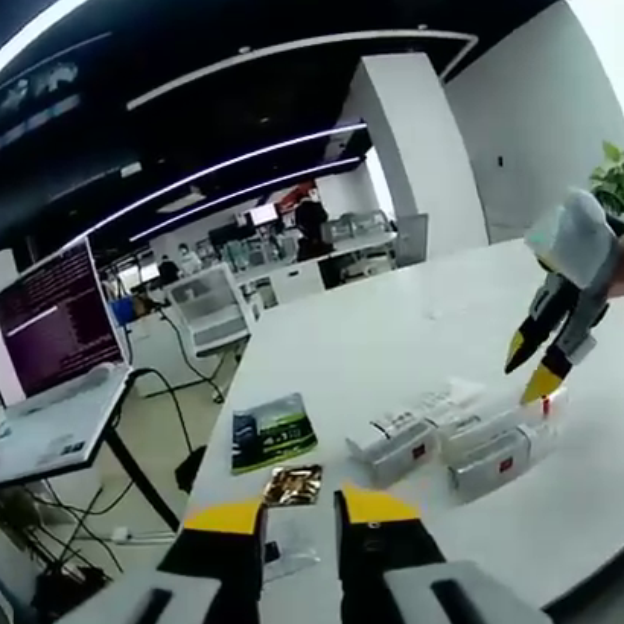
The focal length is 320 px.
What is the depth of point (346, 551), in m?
0.079
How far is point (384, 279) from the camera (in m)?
1.105
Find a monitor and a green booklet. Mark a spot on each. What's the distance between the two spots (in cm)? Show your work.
Monitor: pixel (44, 331), depth: about 44.6 cm
Green booklet: pixel (271, 432), depth: about 44.4 cm
Offset in the image plane: about 44.6 cm
Depth offset = 44.6 - 44.4 = 0.2 cm
Total distance = sqrt(offset in the image plane^2 + depth offset^2) = sqrt(44.6^2 + 0.2^2) = 44.6 cm
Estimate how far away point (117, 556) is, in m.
1.132
